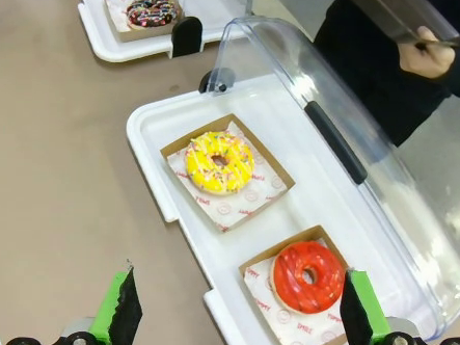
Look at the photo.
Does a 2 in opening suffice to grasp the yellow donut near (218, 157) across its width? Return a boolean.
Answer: false
